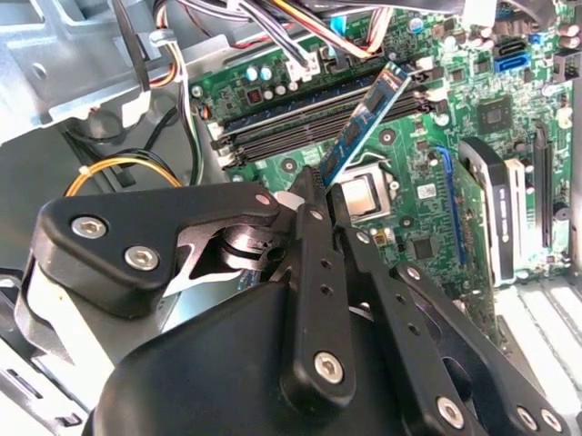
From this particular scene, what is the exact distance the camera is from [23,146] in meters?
0.25

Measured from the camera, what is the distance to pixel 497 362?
93mm

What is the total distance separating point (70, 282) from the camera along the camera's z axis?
0.238 ft

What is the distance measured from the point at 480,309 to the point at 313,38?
0.762 feet

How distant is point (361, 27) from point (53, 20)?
0.16m

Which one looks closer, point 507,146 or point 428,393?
point 428,393

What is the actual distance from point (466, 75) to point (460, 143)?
1.80 inches

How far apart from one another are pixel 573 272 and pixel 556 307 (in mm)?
38

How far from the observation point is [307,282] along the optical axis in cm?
8.7

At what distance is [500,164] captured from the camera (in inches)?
7.64

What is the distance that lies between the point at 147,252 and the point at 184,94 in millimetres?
197

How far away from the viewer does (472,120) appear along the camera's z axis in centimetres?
24.7

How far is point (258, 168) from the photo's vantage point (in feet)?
0.93

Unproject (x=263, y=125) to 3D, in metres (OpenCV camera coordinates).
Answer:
(-0.019, -0.063, 0.254)

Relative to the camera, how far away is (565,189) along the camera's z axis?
0.27 m

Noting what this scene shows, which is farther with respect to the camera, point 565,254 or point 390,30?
point 565,254

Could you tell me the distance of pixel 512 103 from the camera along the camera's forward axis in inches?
9.40

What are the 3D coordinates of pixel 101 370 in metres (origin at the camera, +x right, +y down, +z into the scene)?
(-0.036, 0.029, 0.068)

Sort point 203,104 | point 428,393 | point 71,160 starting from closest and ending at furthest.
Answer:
point 428,393 < point 203,104 < point 71,160

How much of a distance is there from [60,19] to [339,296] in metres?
0.17

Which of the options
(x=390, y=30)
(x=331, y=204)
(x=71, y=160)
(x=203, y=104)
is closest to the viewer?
(x=331, y=204)

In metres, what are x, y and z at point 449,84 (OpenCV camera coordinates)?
(0.106, -0.087, 0.237)

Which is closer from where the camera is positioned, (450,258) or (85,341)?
(85,341)
